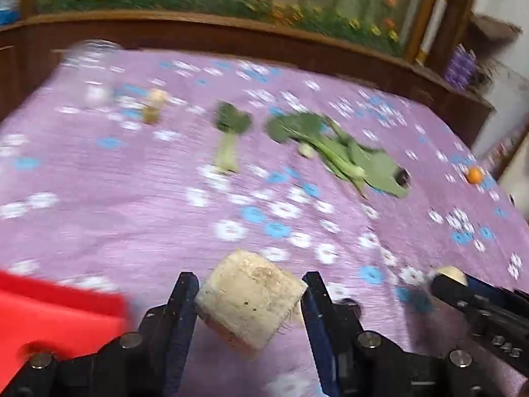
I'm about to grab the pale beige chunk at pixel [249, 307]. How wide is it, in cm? 3.1 centimetres
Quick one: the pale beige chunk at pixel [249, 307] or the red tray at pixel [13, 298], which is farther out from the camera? the red tray
